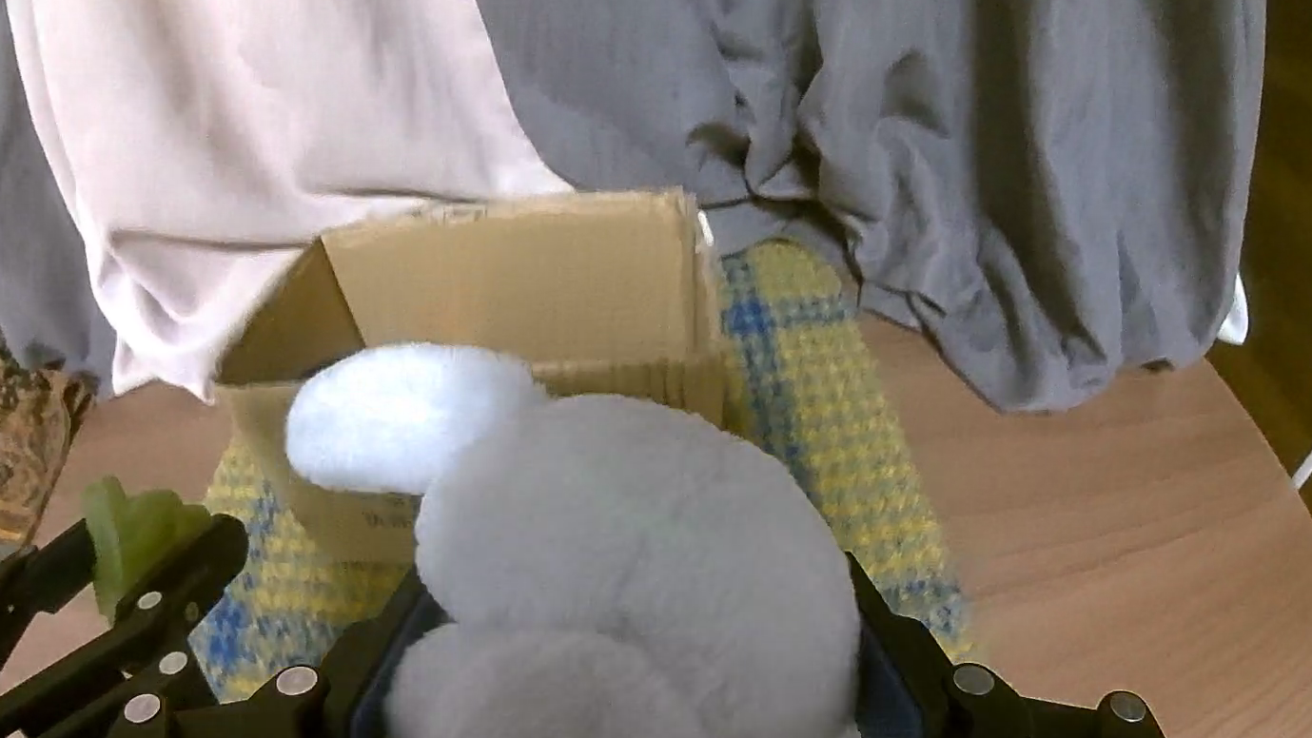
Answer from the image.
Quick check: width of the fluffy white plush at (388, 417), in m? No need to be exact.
0.03
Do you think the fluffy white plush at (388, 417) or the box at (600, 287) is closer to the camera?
fluffy white plush
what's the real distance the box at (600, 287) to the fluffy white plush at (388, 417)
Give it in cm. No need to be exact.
26
